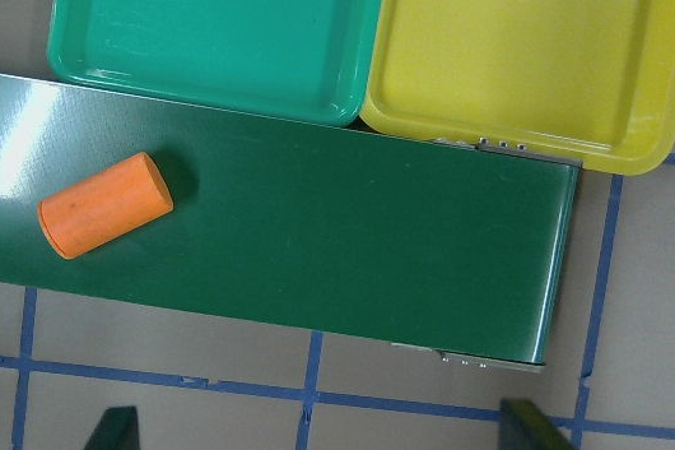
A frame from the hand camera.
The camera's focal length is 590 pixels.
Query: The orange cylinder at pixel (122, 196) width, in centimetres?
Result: The orange cylinder at pixel (122, 196): about 4.4cm.
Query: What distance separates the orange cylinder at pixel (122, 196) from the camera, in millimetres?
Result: Roughly 404mm.
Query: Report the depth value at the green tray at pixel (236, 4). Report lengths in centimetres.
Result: It's about 48.4cm away.
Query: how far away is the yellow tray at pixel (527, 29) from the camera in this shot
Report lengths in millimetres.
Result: The depth is 491mm.
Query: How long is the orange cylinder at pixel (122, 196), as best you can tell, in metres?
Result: Roughly 0.088m.
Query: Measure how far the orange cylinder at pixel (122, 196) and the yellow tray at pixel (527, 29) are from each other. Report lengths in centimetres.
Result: Best guess: 35.5cm.
